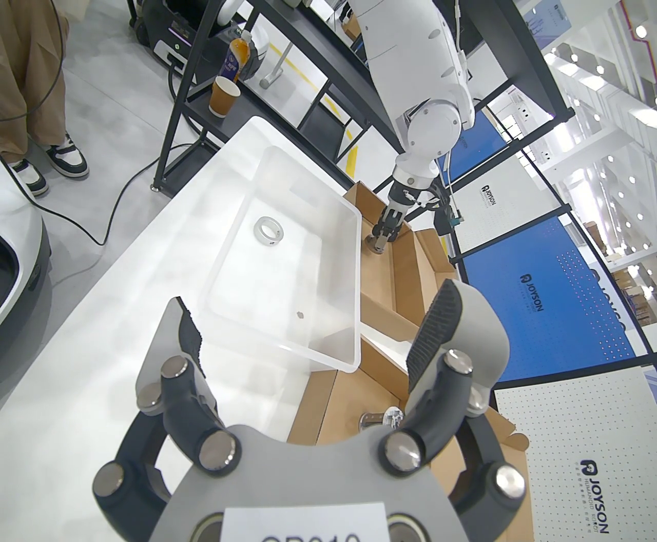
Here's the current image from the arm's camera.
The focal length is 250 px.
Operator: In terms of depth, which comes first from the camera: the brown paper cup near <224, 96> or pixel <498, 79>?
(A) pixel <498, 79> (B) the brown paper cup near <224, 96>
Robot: B
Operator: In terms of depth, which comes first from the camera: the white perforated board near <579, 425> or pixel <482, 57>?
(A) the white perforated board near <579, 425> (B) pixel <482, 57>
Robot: A
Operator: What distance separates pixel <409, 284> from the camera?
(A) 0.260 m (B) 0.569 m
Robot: B
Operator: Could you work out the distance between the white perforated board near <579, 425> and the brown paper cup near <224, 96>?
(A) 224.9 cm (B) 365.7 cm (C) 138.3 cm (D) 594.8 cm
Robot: A
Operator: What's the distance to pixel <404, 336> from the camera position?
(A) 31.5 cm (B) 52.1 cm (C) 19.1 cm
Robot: B
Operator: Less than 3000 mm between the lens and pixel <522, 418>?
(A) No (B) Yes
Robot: B
